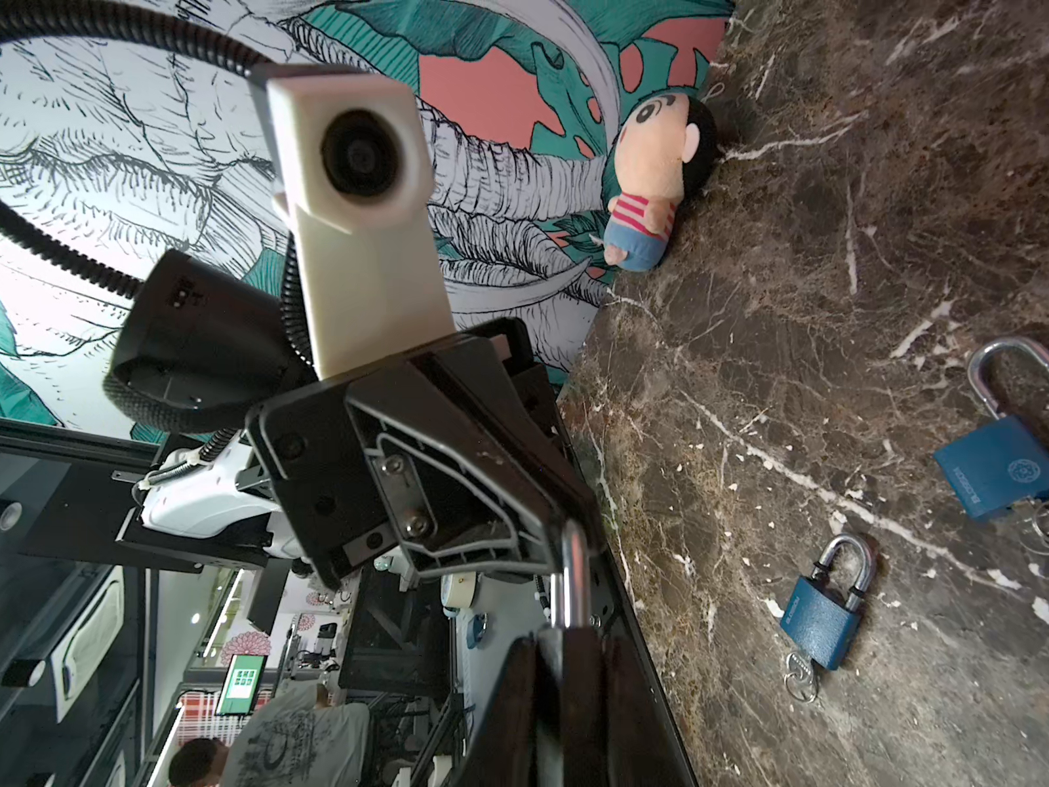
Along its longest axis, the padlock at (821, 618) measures 73 mm.
